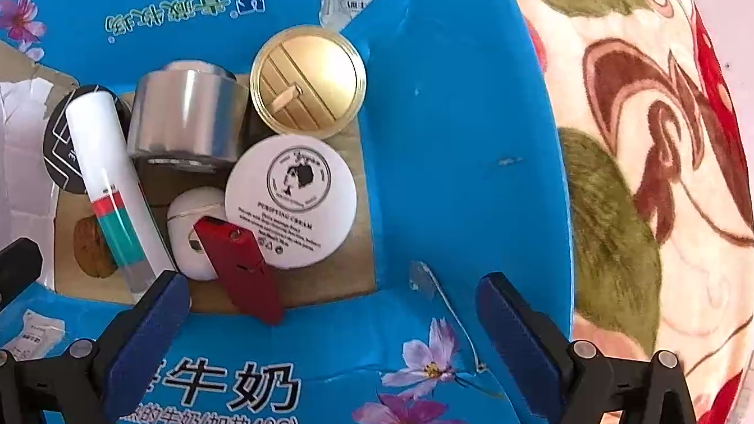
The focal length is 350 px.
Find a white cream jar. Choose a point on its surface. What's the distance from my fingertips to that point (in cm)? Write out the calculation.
Where the fingertips would meet: pixel (334, 270), depth ≈ 12.9 cm
White cream jar: pixel (291, 200), depth ≈ 16.7 cm
Forward = object depth − fingertip depth = 16.7 − 12.9 = 3.8 cm
Right of the fingertips ≈ -2.0 cm
Down from the fingertips ≈ -2.4 cm
Distance = √(forward² + right² + down²) = √(3.8² + (-2.0)² + (-2.4)²) = 4.9 cm
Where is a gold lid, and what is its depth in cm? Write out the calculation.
Position in the image: (309, 86)
Opposite edges: (250, 74), (365, 88)
Size in pixels = √((365 − 250)² + (88 − 74)²) = 116 px
Physical size ≈ 6.2 cm
Depth = focal length × physical size / size in pixels = 350 × 6.2 / 116 = 18.7 cm
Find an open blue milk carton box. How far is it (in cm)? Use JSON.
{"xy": [469, 142], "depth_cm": 14.2}
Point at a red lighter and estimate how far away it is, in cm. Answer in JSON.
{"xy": [238, 271], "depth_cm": 15.8}
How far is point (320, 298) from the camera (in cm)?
19.4
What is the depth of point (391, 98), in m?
0.192
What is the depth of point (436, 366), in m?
0.138
